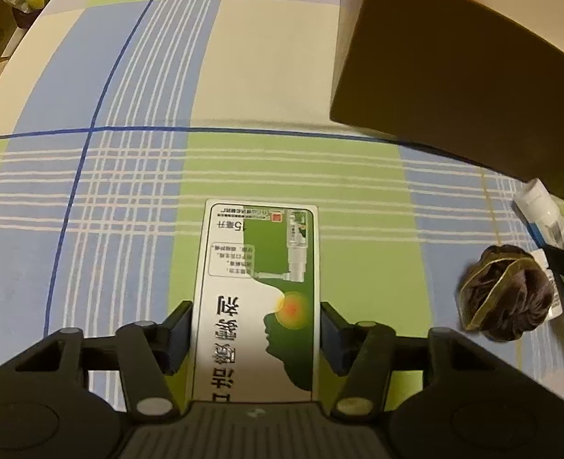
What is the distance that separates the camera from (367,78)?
18.5 centimetres

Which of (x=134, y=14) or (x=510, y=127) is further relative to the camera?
(x=134, y=14)

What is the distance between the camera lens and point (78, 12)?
25.7cm

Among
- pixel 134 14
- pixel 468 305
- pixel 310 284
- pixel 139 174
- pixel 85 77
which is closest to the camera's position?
pixel 310 284

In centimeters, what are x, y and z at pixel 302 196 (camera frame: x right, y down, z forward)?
(1.2, -2.0, 20.5)

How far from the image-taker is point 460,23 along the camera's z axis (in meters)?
0.132

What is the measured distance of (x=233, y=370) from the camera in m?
0.130

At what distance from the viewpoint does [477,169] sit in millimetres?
231

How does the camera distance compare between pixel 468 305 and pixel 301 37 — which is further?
pixel 301 37

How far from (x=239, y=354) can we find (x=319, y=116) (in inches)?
6.59

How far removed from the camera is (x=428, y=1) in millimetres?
127

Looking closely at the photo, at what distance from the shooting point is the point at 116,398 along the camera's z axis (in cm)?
14.4

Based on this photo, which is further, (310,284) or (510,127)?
(510,127)

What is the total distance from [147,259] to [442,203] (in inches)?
7.51

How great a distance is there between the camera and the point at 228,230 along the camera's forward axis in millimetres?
152

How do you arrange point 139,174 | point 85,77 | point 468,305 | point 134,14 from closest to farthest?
point 468,305 → point 139,174 → point 85,77 → point 134,14

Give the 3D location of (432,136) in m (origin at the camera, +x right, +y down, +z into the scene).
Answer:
(0.106, -0.064, 0.217)

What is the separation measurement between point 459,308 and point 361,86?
0.484 feet

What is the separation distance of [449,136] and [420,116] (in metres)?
0.030

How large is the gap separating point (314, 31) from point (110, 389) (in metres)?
0.308

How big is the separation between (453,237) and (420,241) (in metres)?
0.027

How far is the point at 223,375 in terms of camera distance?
0.423 ft

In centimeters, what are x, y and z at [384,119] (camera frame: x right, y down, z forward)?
(6.9, -7.3, 21.4)
